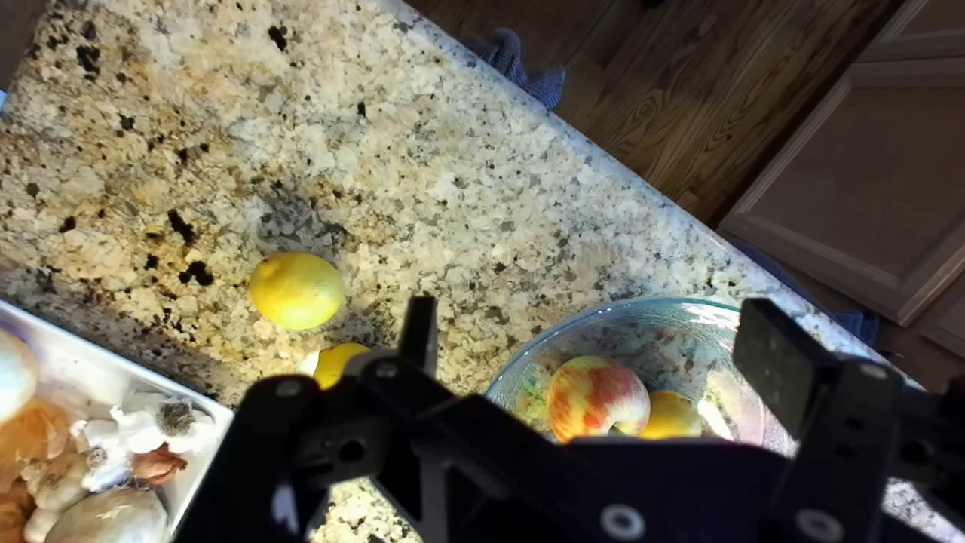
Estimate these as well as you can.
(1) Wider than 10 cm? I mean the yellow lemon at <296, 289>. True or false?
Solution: False
